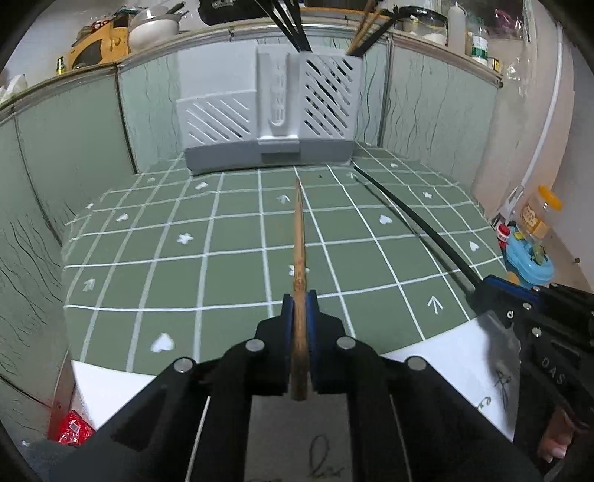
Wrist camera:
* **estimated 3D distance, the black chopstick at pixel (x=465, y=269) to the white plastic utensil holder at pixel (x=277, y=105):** 0.274 meters
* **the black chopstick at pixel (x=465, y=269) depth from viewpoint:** 0.147 meters
